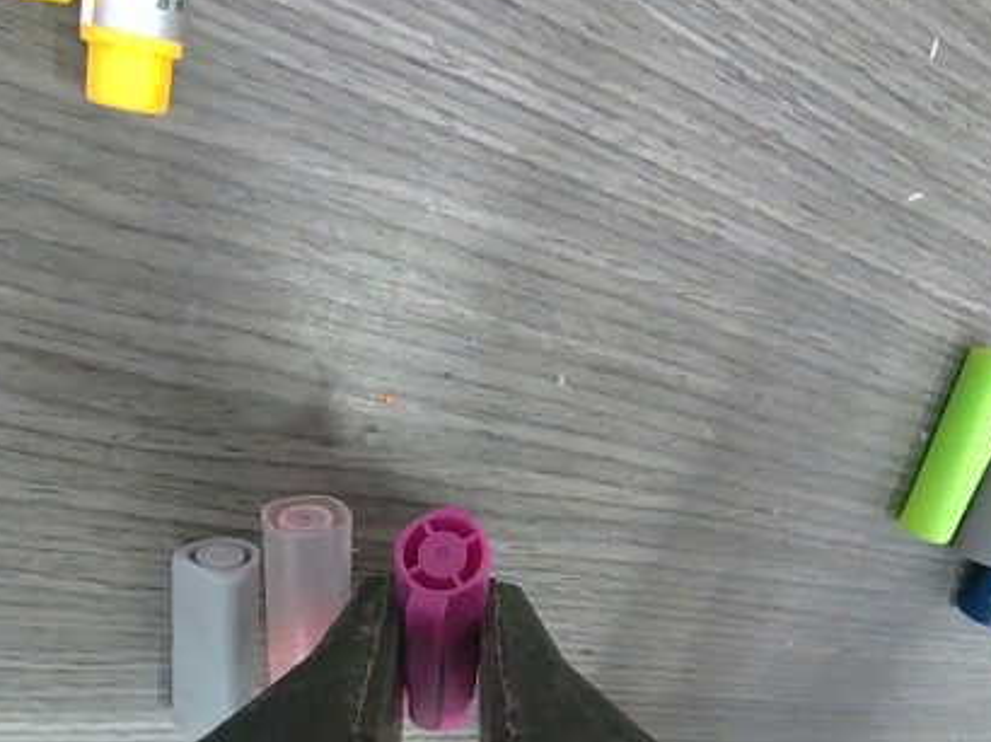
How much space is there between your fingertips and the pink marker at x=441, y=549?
roughly 0.024 m
